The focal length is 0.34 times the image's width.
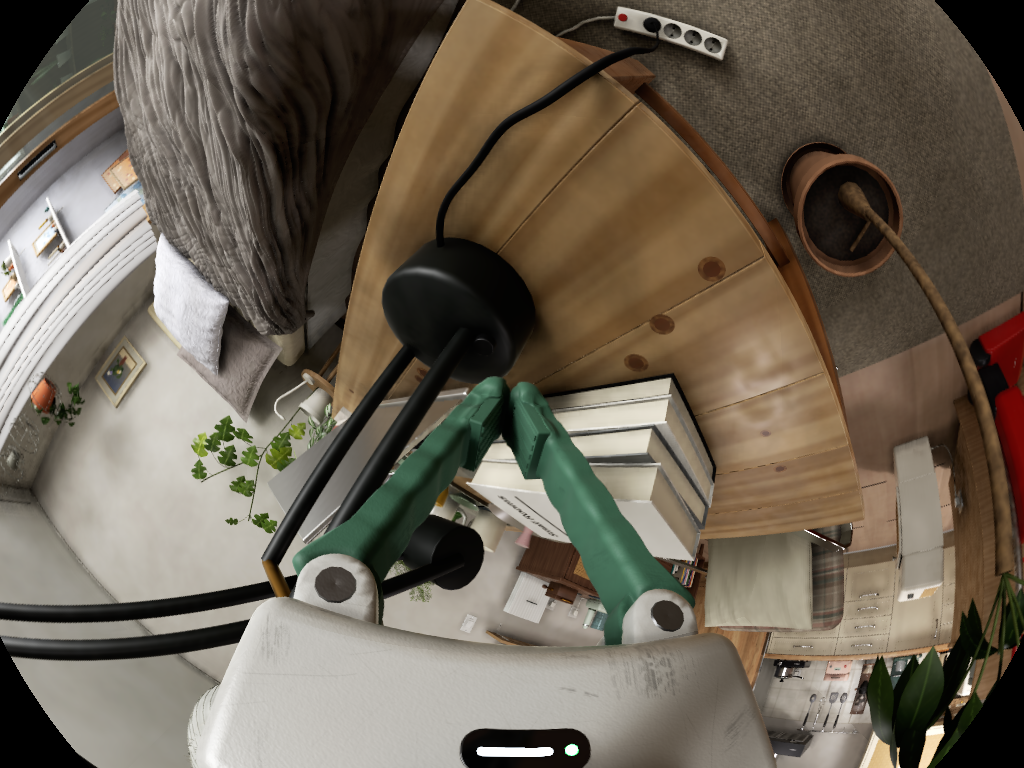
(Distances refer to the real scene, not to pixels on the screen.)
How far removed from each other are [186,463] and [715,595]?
7.881 feet

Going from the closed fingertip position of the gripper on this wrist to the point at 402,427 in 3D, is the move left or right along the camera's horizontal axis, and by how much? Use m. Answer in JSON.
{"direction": "left", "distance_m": 0.053}

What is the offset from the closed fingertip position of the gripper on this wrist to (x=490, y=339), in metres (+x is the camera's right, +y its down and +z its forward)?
(-0.010, -0.039, 0.030)

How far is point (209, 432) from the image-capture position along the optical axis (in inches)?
53.17

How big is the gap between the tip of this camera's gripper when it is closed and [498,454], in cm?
15.5

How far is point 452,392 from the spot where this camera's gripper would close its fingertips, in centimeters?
21.2

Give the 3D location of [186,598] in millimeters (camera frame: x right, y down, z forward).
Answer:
(-183, 121, 103)

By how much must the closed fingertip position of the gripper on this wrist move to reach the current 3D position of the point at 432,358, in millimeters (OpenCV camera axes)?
(-55, -30, 72)

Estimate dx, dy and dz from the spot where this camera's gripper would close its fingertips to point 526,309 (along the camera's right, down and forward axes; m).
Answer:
(0.013, -0.062, 0.052)

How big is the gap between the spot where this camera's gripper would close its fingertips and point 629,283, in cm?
10.3

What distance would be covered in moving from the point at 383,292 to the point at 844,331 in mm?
1226

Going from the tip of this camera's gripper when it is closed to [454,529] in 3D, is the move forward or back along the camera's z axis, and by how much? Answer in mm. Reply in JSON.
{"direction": "forward", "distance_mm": 34}

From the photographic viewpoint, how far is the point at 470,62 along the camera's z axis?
118 millimetres

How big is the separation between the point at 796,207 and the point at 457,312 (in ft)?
2.26

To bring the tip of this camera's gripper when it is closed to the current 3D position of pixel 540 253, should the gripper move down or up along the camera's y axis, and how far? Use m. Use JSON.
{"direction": "up", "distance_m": 0.092}

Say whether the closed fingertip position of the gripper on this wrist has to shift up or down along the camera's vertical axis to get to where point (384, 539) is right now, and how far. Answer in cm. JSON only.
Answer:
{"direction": "down", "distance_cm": 2.8}

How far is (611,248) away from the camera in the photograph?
0.18 meters

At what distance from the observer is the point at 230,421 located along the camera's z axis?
1.24 m

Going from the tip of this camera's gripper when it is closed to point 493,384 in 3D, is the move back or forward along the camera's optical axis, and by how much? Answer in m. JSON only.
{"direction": "back", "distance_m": 0.019}

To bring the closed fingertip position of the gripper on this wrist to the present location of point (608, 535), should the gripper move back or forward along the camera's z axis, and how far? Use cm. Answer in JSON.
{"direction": "back", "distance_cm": 8.3}
